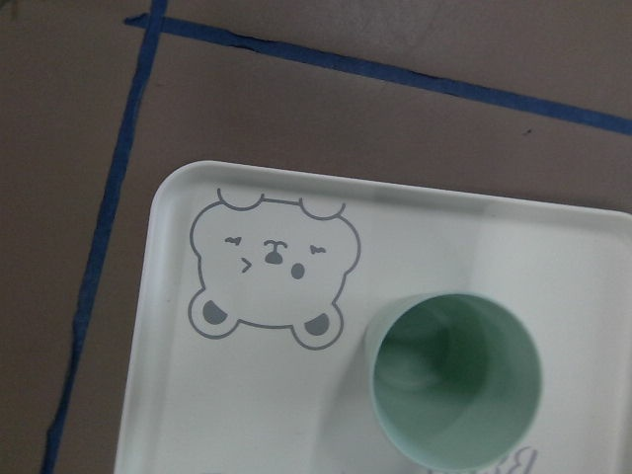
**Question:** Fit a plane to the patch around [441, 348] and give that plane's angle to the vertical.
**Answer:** 84°

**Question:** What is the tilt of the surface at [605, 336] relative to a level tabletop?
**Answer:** 1°

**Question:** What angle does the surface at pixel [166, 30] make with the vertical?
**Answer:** 90°

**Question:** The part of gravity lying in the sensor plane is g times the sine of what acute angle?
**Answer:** 3°

